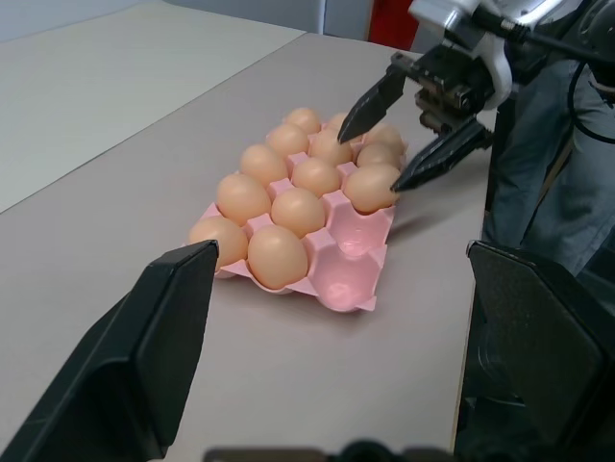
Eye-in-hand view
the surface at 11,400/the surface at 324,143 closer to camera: surface at 11,400
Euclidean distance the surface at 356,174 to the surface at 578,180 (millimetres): 768
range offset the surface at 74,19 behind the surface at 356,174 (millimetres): 408
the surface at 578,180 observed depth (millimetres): 823
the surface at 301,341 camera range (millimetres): 241
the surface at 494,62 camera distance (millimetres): 262
